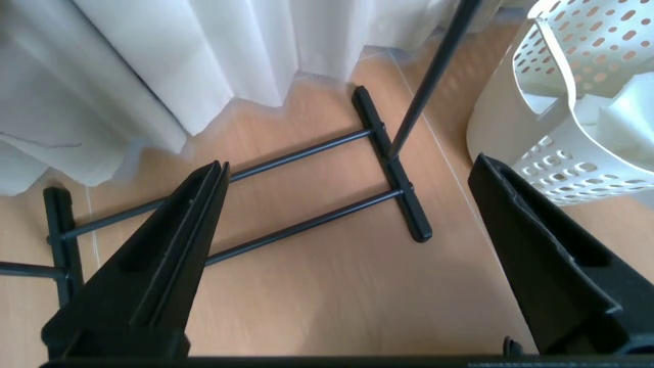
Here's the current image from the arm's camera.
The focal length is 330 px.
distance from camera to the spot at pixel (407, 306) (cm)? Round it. 70 centimetres.
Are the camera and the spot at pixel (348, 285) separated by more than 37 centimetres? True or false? True.
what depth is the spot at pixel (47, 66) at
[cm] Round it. 55 centimetres.
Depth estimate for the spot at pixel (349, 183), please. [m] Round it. 0.79 metres.
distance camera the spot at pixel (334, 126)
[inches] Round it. 33 inches.
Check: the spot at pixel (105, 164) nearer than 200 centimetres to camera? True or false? True.
